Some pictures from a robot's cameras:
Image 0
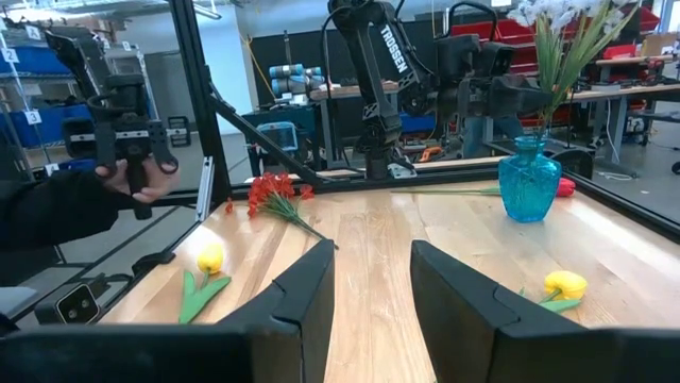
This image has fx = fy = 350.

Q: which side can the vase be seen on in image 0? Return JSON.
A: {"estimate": "right"}
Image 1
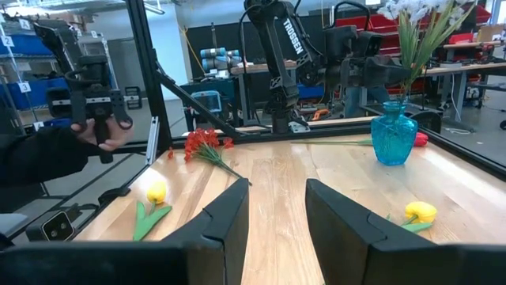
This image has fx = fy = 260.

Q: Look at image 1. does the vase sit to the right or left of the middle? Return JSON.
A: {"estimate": "right"}
